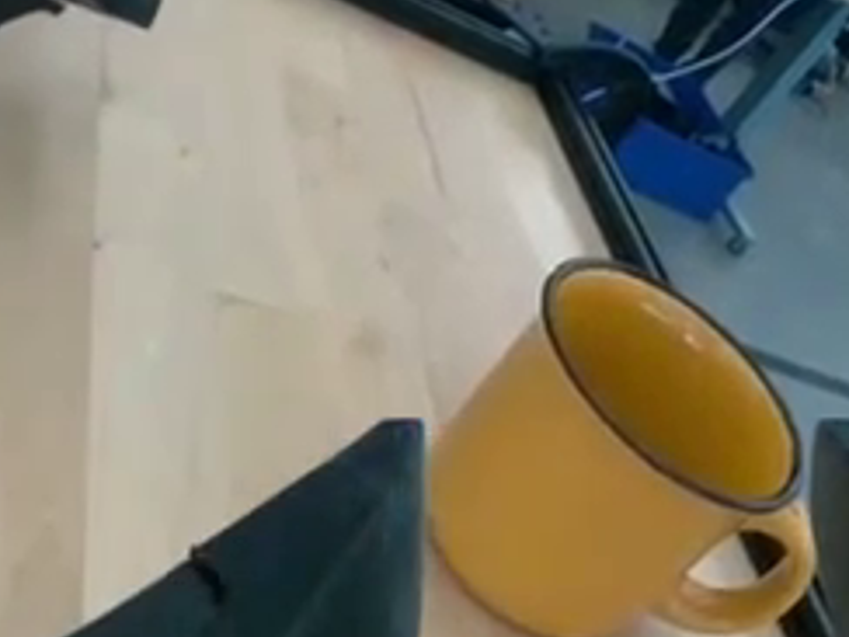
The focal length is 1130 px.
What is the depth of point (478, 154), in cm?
65.3
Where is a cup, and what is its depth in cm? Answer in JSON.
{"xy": [614, 454], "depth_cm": 35.0}
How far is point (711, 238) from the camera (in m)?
3.06
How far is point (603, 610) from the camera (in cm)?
38.7
